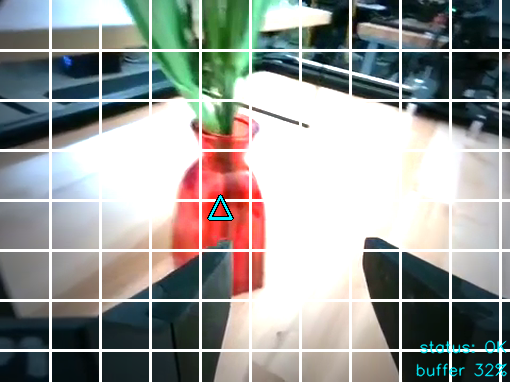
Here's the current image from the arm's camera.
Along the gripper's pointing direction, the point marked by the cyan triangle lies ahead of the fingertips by 7.9cm.
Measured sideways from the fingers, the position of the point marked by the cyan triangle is 3.8cm to the left.
